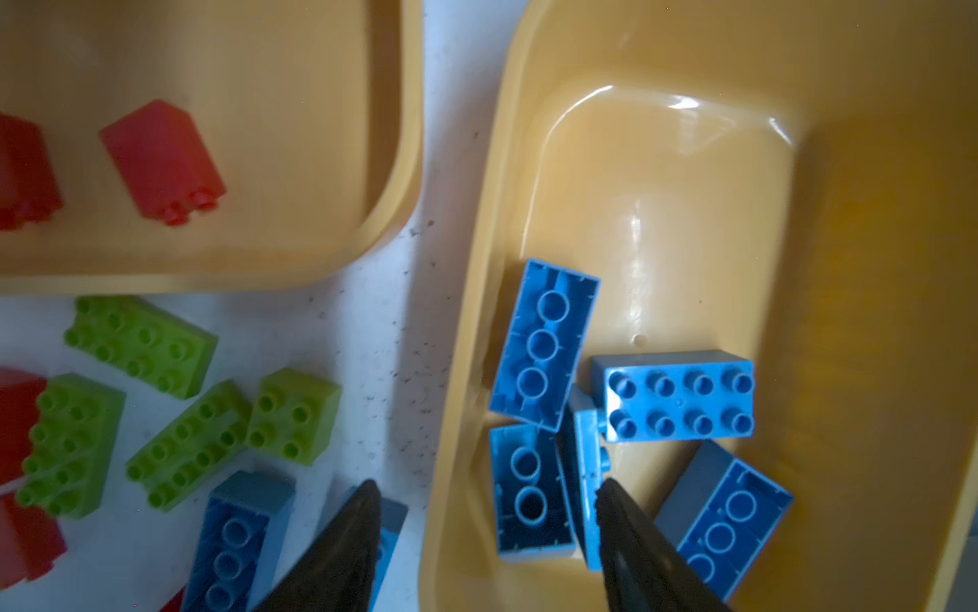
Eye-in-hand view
From the camera's view, would pushing the green brick at (137,338) on its left side make it slide toward the blue brick at (555,300)?
Yes
If a divider were set up midway between the blue brick at (555,300) and the green brick at (137,338), which compartment would the blue brick at (555,300) end up in, from the camera's view: right or left?
Right
